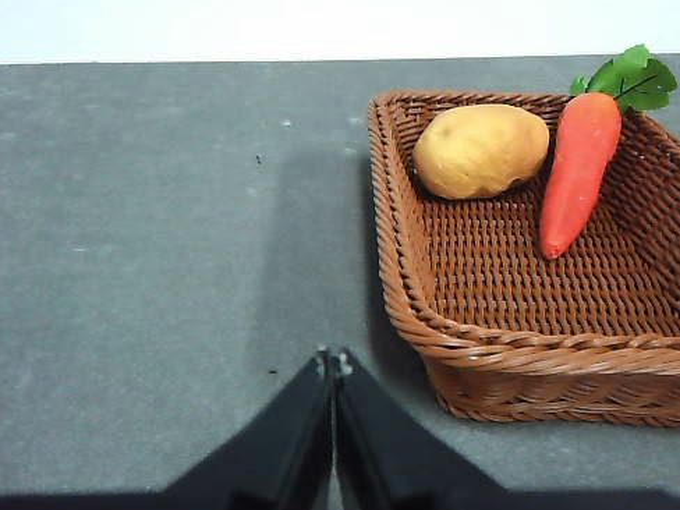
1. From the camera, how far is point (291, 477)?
8 cm
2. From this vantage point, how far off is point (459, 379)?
26 cm
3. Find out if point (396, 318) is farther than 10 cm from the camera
yep
